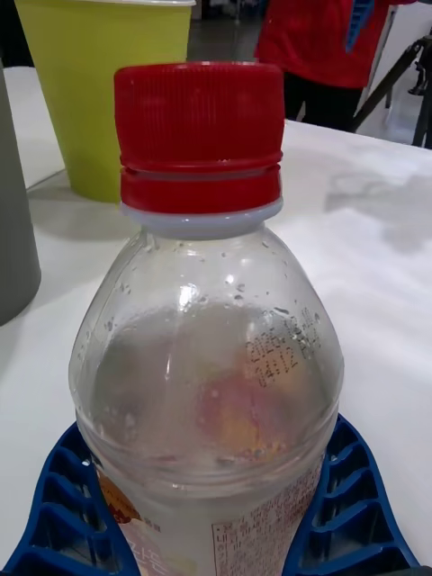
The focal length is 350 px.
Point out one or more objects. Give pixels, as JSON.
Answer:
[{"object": "plastic bottle", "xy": [207, 361]}]

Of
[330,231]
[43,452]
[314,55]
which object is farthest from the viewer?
[314,55]

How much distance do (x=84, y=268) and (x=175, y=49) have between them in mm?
276

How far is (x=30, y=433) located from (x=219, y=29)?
5.66m

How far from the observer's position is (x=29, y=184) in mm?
517

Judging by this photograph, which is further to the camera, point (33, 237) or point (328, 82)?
point (328, 82)

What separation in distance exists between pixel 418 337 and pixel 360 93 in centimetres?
135.2

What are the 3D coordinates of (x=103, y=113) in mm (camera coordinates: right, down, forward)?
(-129, -205, 408)

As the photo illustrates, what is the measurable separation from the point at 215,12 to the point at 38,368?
584.7cm

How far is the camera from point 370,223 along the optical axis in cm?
51.5

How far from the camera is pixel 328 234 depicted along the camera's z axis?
0.48 m

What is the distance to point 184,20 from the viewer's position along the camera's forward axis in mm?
400

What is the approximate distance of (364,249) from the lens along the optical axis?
0.46 m

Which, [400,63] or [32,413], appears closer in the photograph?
[32,413]

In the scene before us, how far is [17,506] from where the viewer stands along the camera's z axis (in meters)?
0.21

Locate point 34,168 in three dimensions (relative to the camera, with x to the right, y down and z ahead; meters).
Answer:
(-0.285, -0.192, 0.556)

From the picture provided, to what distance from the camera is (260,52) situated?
4.509 feet

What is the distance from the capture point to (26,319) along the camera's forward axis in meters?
0.33
